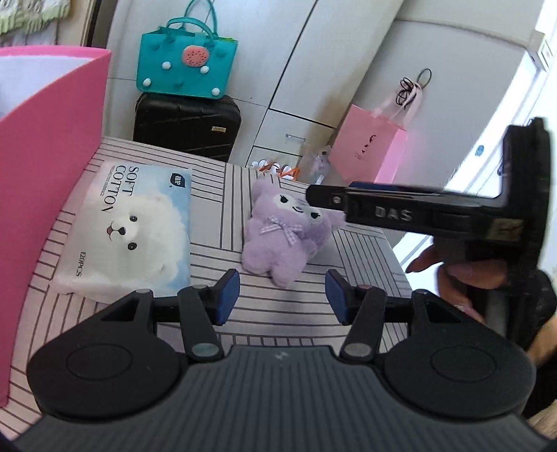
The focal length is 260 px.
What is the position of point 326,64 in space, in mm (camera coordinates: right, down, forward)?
(186, -611, 923)

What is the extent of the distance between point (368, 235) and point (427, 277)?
0.767m

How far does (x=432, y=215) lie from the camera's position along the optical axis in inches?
4.82

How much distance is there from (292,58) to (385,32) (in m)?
0.442

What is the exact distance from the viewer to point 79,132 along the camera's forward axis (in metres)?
0.168

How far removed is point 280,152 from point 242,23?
0.611 m

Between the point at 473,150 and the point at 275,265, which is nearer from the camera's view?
the point at 275,265

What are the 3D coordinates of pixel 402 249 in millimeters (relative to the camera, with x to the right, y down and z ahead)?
(391, 113, 764)

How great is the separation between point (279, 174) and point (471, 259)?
43.82 inches

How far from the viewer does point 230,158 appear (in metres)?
1.147

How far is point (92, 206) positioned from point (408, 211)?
0.706 ft

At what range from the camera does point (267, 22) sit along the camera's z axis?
754 mm

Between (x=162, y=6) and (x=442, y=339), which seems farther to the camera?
(x=162, y=6)

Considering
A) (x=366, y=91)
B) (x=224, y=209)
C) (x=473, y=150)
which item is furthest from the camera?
(x=366, y=91)

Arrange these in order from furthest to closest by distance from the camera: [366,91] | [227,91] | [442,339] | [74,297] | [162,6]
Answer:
1. [366,91]
2. [227,91]
3. [162,6]
4. [74,297]
5. [442,339]

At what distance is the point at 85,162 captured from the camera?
0.660 ft

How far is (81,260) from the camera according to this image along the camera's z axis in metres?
0.129

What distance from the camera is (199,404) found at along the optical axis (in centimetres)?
4.1

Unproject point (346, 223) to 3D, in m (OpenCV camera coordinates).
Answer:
(0.083, 0.011, 0.321)

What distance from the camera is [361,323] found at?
0.238 feet

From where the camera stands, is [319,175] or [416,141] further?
[319,175]

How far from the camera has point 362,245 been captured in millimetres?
302

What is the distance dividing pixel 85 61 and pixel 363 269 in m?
0.369
